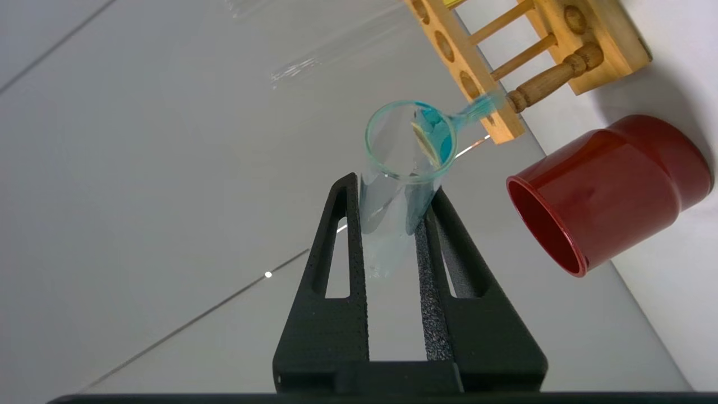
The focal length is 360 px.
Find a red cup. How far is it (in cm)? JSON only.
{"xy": [607, 191], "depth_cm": 21.6}
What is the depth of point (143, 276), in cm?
47.8
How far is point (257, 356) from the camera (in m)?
0.48
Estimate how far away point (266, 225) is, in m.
0.46
